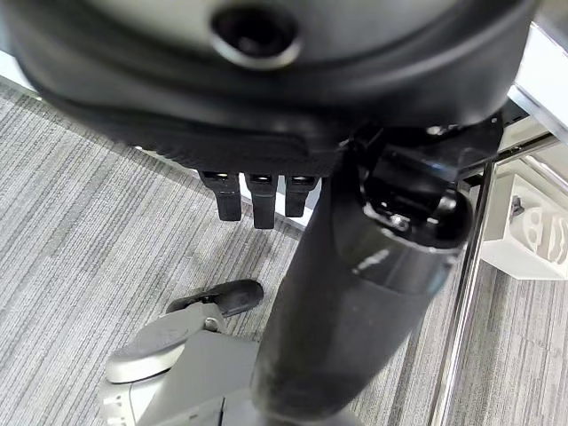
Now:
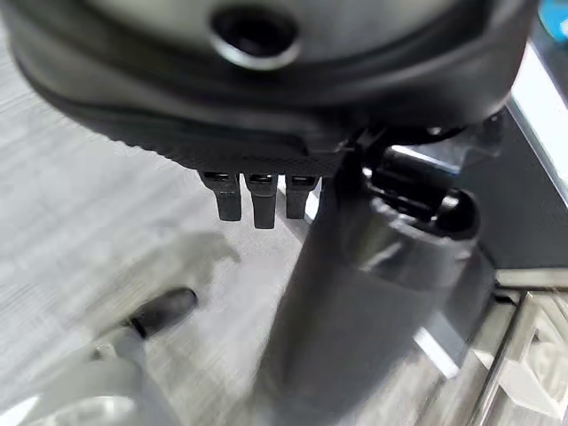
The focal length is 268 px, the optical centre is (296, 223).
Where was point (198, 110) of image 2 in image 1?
on the gripper
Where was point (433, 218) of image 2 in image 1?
on the gripper
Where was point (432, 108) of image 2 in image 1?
on the gripper
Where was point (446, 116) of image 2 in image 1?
on the gripper
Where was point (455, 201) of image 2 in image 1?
on the gripper
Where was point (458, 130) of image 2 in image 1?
on the gripper
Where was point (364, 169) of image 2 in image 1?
moved
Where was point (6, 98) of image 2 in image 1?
out of view
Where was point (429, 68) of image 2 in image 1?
on the gripper
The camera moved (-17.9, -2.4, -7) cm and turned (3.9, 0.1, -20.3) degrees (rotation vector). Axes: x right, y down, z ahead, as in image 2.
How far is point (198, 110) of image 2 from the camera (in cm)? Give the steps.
Same point in image 1: it moves with the camera, so can't triangulate
Depth by eye ≈ 5.6 cm
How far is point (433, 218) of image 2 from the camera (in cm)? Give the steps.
Same point in image 1: it moves with the camera, so can't triangulate
Depth by eye ≈ 7.5 cm
